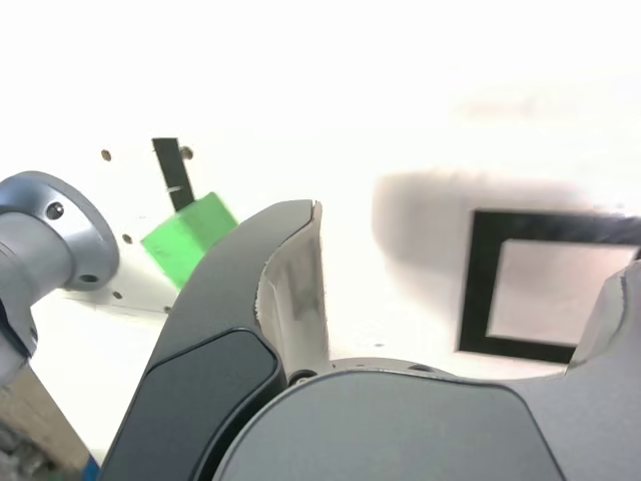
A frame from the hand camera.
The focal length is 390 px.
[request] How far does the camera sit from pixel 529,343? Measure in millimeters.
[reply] Approx. 242 mm.
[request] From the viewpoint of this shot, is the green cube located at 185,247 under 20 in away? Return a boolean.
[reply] True
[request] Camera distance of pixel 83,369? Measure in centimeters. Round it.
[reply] Approx. 43 cm.
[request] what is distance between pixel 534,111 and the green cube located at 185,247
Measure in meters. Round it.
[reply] Approx. 0.19 m.
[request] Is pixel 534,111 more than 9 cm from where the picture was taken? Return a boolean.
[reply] True
